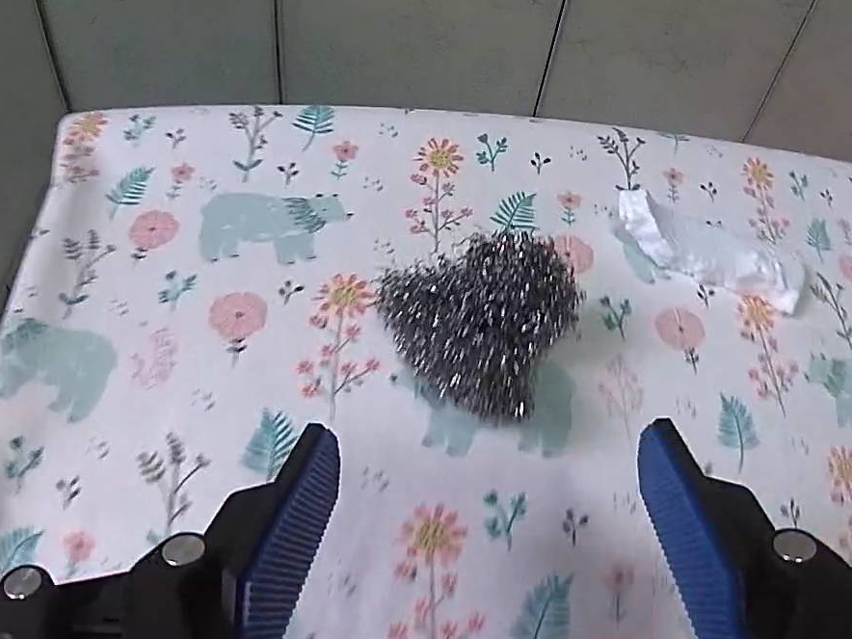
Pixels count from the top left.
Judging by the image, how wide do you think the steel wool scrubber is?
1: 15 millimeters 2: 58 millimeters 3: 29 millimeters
2: 58 millimeters
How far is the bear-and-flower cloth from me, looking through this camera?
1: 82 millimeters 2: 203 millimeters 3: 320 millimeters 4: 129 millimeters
2: 203 millimeters
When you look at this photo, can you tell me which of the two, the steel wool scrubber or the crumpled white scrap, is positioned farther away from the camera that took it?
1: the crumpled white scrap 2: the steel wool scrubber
1: the crumpled white scrap
